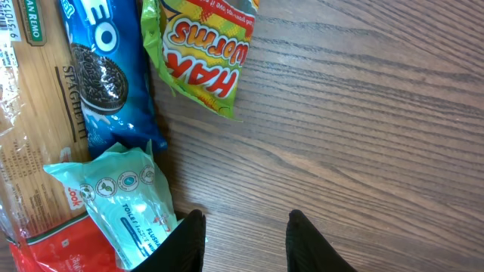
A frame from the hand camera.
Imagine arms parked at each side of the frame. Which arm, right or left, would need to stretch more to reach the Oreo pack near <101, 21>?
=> right
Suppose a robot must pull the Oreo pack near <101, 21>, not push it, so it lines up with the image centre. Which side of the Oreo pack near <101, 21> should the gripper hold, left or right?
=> right
